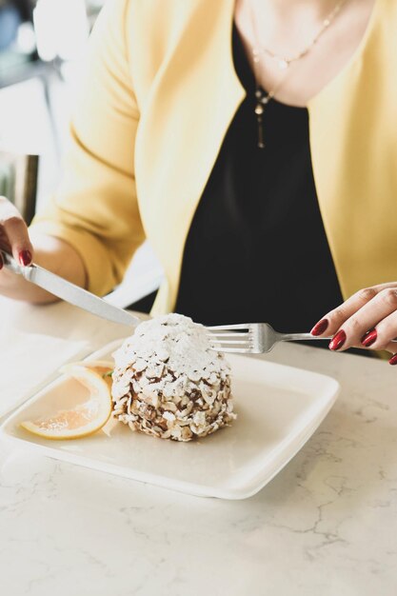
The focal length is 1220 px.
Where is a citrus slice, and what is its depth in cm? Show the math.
Position in the image: (83, 411)
Edge pixels: (49, 438), (112, 365)
Span in the image = √((112 - 49)² + (438 - 365)²) = 96 px
Real span ≈ 7.4 cm
Distance = focal length · real span / span in the image = 1220 · 7.4 / 96 = 94.0 cm
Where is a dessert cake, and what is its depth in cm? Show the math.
Position in the image: (171, 381)
Edge pixels: (134, 331), (210, 432)
Span in the image = √((210 - 134)² + (432 - 331)²) = 126 px
Real span ≈ 9.4 cm
Distance = focal length · real span / span in the image = 1220 · 9.4 / 126 = 91.0 cm
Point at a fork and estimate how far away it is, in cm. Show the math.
Position in the image: (251, 338)
Edge pixels: (208, 337), (331, 337)
Span in the image = 331 - 208 = 123 px
Real span ≈ 9.7 cm
Distance = focal length · real span / span in the image = 1220 · 9.7 / 123 = 96.2 cm
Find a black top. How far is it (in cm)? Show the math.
Position in the image: (261, 225)
Edge pixels: (235, 30), (258, 319)
Span in the image = √((258 - 235)² + (319 - 30)²) = 290 px
Real span ≈ 27.9 cm
Distance = focal length · real span / span in the image = 1220 · 27.9 / 290 = 117.4 cm
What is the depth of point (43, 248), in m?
1.192
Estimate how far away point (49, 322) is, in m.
1.139
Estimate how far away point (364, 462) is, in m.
0.919
